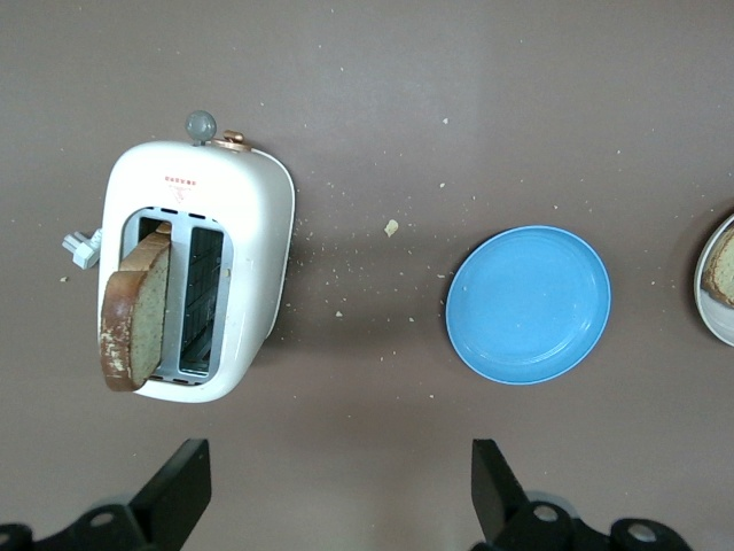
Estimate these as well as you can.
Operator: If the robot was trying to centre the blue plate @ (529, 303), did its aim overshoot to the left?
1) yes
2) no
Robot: 1
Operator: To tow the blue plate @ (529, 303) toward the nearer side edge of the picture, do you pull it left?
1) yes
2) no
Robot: 2
